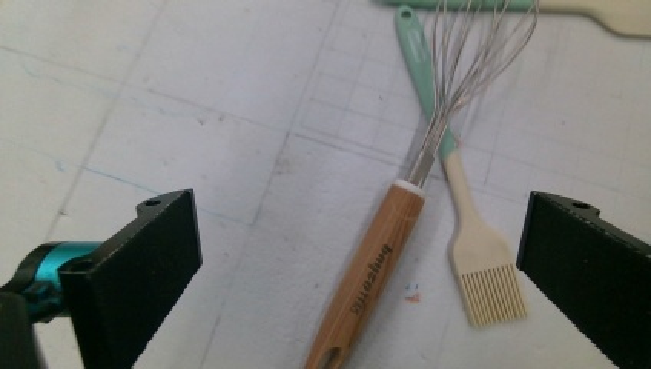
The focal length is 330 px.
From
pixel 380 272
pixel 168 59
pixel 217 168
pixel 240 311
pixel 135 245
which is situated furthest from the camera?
pixel 168 59

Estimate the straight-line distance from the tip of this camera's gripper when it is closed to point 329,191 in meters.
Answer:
0.09

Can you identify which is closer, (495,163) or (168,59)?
(495,163)

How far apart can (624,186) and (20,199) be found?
380mm

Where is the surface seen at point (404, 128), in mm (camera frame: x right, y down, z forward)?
(50, -35, 211)

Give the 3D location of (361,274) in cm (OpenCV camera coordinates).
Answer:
(1.9, 4.7, 17.5)

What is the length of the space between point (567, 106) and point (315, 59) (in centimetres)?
16.3

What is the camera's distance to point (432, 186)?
0.20 meters

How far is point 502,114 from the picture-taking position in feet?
0.68

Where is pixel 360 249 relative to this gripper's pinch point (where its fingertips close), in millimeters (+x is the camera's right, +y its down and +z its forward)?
(9, 28, 69)

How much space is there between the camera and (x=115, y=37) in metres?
0.24

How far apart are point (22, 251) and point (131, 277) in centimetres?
21.6

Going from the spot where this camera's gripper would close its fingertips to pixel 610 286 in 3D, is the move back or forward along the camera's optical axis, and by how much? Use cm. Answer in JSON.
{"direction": "back", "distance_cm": 4.6}

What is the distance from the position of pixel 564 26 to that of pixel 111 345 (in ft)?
0.93

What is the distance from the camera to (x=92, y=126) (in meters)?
0.23

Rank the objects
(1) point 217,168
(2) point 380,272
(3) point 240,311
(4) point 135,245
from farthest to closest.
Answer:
(1) point 217,168 > (3) point 240,311 > (2) point 380,272 > (4) point 135,245

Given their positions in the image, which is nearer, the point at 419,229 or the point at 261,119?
the point at 419,229

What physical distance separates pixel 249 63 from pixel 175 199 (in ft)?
0.56

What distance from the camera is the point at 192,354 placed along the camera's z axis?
0.631ft

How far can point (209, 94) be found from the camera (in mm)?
227

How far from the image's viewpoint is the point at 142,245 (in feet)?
0.23

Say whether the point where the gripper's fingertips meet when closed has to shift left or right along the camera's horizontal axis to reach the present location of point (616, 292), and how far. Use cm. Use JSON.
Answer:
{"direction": "right", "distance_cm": 4.9}

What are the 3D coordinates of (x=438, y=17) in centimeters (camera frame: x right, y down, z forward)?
(7.6, -11.3, 22.5)

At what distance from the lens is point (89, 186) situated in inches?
8.67

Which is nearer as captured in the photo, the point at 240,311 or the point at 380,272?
the point at 380,272

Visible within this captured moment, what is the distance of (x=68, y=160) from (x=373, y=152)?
0.21 m

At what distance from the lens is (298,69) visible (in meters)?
0.23
